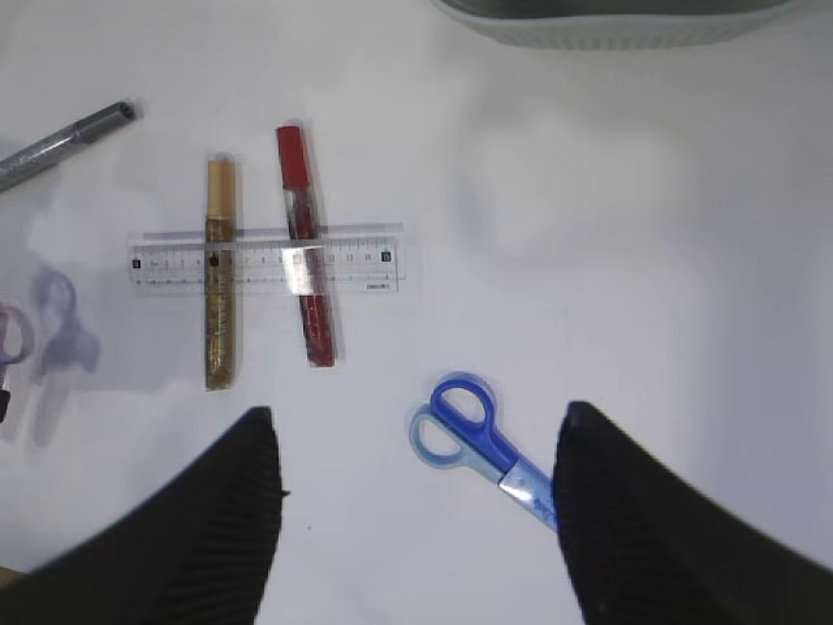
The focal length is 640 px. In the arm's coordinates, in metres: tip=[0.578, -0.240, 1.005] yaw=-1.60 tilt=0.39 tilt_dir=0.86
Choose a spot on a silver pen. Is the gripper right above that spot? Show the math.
Silver pen: at (65, 145)
Going straight down, the gripper lands at: (533, 264)
Offset right in the image ≈ -0.275 m
Offset up in the image ≈ 0.061 m
Image right, in the arm's axes = (cos(yaw), sin(yaw)) = (cos(-1.60), sin(-1.60)) = (-0.029, -1.000)
Image up, in the arm's axes = (-sin(yaw), cos(yaw)) = (1.000, -0.029)
Move = offset right × image right + offset up × image up = -0.275 × (-0.029, -1.000) + 0.061 × (1.000, -0.029) = (0.069, 0.273) m
New position = tip + move = (0.578, -0.240) + (0.069, 0.273) = (0.647, 0.033) m
Distance to move = √(0.069² + 0.273²) = 0.282 m
Lined up (within 0.02 m)? 0.282 ≥ 0.02, so no
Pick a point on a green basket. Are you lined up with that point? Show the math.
Green basket: at (612, 24)
Going straight down, the gripper lands at: (533, 264)
Offset right in the image ≈ 0.031 m
Offset up in the image ≈ 0.093 m
Image right, in the arm's axes = (cos(yaw), sin(yaw)) = (cos(-1.60), sin(-1.60)) = (-0.029, -1.000)
Image up, in the arm's axes = (-sin(yaw), cos(yaw)) = (1.000, -0.029)
Move = offset right × image right + offset up × image up = 0.031 × (-0.029, -1.000) + 0.093 × (1.000, -0.029) = (0.092, -0.034) m
New position = tip + move = (0.578, -0.240) + (0.092, -0.034) = (0.670, -0.274) m
Distance to move = √(0.092² + (-0.034)²) = 0.098 m
Lined up (within 0.02 m)? 0.098 ≥ 0.02, so no
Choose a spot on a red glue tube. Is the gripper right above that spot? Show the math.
Red glue tube: at (316, 330)
Going straight down, the gripper lands at: (533, 264)
Offset right in the image ≈ -0.115 m
Offset up in the image ≈ -0.038 m
Image right, in the arm's axes = (cos(yaw), sin(yaw)) = (cos(-1.60), sin(-1.60)) = (-0.029, -1.000)
Image up, in the arm's axes = (-sin(yaw), cos(yaw)) = (1.000, -0.029)
Move = offset right × image right + offset up × image up = -0.115 × (-0.029, -1.000) + (-0.038) × (1.000, -0.029) = (-0.035, 0.116) m
New position = tip + move = (0.578, -0.240) + (-0.035, 0.116) = (0.543, -0.124) m
Distance to move = √((-0.035)² + 0.116²) = 0.121 m
Lined up (within 0.02 m)? 0.121 ≥ 0.02, so no
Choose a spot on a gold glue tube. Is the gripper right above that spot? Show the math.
Gold glue tube: at (219, 279)
Going straight down, the gripper lands at: (533, 264)
Offset right in the image ≈ -0.174 m
Offset up in the image ≈ -0.014 m
Image right, in the arm's axes = (cos(yaw), sin(yaw)) = (cos(-1.60), sin(-1.60)) = (-0.029, -1.000)
Image up, in the arm's axes = (-sin(yaw), cos(yaw)) = (1.000, -0.029)
Move = offset right × image right + offset up × image up = -0.174 × (-0.029, -1.000) + (-0.014) × (1.000, -0.029) = (-0.009, 0.174) m
New position = tip + move = (0.578, -0.240) + (-0.009, 0.174) = (0.569, -0.066) m
Distance to move = √((-0.009)² + 0.174²) = 0.174 m
Lined up (within 0.02 m)? 0.174 ≥ 0.02, so no
